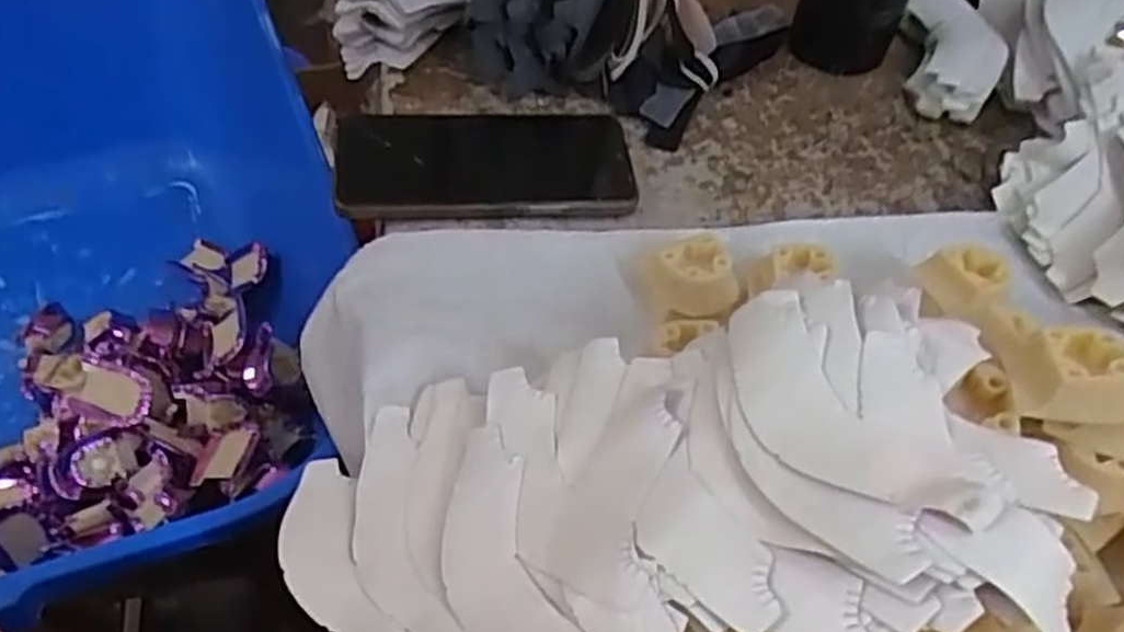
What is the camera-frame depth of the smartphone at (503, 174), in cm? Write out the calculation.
Edges: (333, 168), (633, 168)
Actual size parallel to the image plane ≈ 16.5 cm
Apparent size = 633 - 333 = 300 px
Focal length ≈ 860 px
Depth = focal length · actual size / apparent size = 860 · 16.5 / 300 = 47.3 cm
